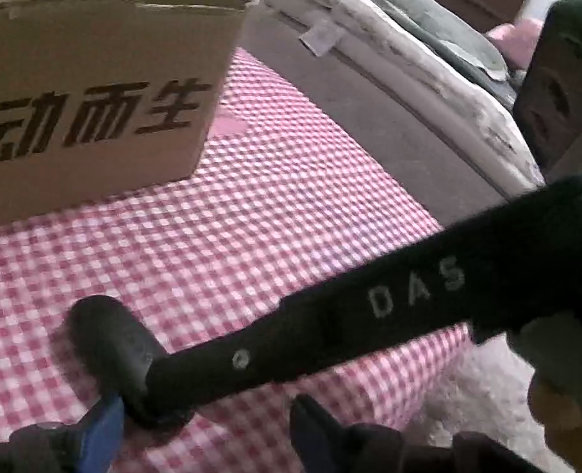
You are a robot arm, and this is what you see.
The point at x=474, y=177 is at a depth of 0.598 m.
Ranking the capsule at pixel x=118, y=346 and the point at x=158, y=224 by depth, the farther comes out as the point at x=158, y=224.
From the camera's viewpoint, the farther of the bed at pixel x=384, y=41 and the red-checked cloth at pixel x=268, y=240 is the bed.
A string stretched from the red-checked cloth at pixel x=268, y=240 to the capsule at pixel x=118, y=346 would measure 0.122 m.
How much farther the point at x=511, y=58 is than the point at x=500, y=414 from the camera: 0.835 m.
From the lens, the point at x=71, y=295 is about 0.187 m away.
